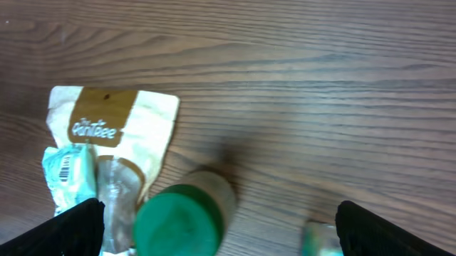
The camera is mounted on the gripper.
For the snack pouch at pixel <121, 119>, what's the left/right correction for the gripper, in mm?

105 millimetres to the left

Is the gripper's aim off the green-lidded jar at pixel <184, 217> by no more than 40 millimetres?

no

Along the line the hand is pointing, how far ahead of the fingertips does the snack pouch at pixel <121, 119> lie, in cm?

around 14.0 centimetres

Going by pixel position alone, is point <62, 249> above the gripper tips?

no

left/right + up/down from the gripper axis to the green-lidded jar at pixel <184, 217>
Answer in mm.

30 millimetres to the left; 55 millimetres down

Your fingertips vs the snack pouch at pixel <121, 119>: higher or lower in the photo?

lower

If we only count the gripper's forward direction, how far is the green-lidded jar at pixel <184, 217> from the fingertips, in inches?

around 2.0 inches

